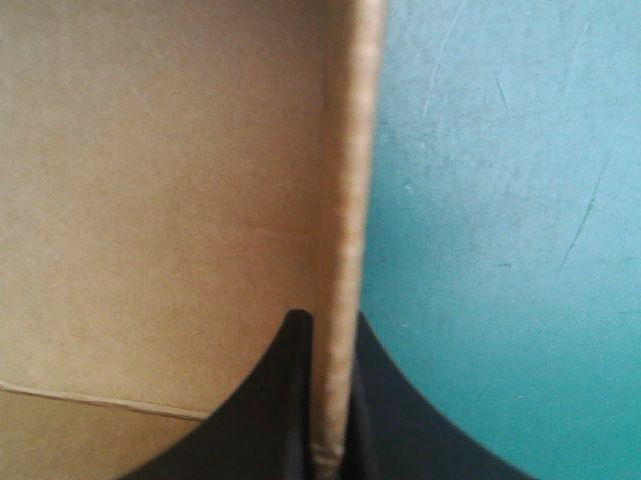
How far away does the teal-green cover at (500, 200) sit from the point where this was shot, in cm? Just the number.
18.8
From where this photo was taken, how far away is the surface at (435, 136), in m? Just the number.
0.185
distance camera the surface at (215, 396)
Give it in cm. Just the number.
19.7
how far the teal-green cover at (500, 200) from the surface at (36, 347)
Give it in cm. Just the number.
18.8
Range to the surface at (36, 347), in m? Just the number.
0.195
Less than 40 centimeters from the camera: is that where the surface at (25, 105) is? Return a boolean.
true
